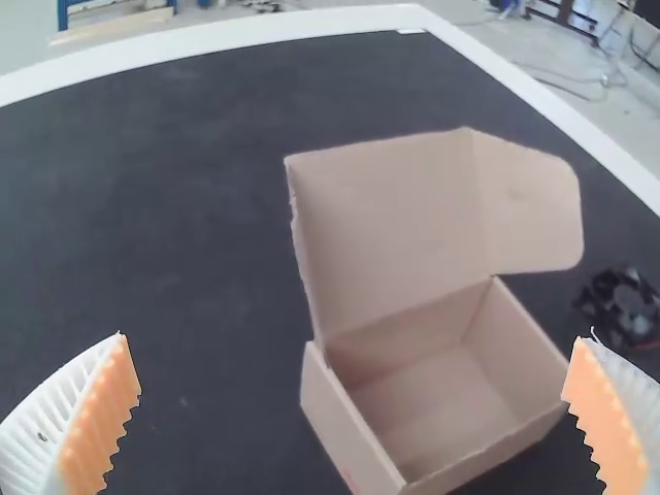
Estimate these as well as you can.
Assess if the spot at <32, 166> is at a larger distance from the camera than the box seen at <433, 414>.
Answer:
Yes.
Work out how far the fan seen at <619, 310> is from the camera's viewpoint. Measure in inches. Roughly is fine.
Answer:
22 in.
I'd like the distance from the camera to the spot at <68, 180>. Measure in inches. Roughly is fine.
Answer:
24 in.
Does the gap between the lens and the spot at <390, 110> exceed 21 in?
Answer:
Yes.
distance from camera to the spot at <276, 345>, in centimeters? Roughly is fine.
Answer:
49 cm.
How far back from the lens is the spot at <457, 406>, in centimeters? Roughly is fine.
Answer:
47 cm.
